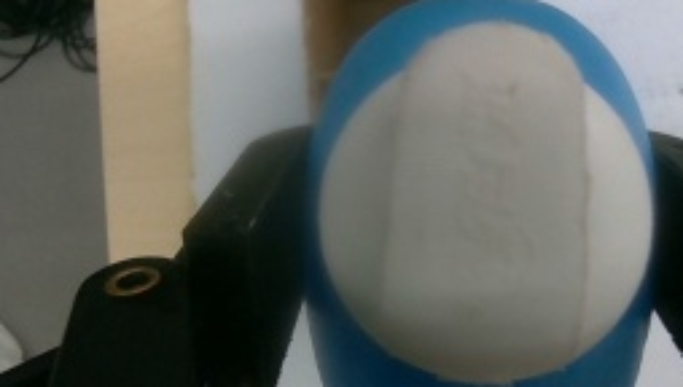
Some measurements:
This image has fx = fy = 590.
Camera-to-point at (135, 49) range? Approx. 19.5 in
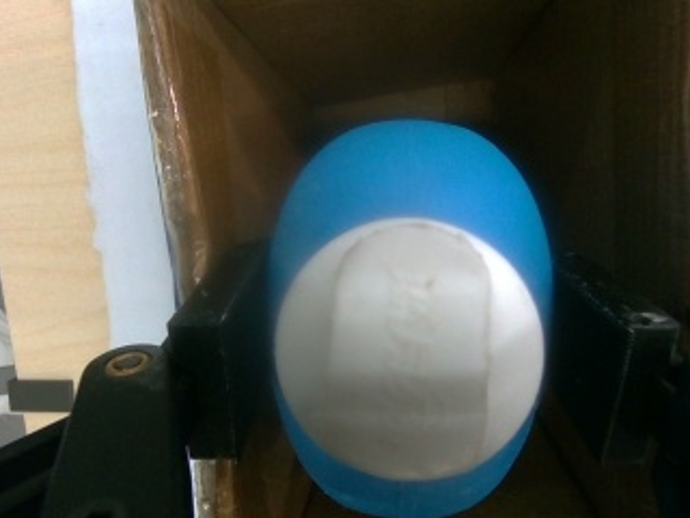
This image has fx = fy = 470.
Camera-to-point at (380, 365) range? Approx. 2.8 in
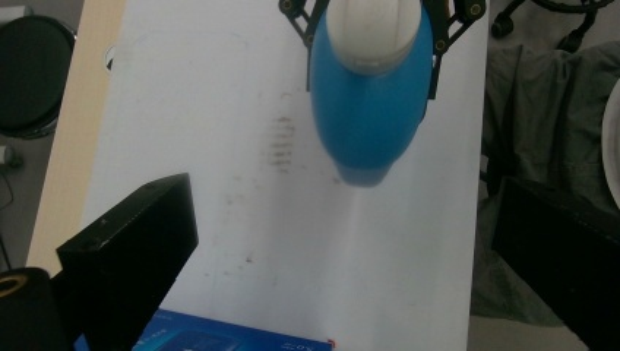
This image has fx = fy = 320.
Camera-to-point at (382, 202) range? Approx. 14.9 in
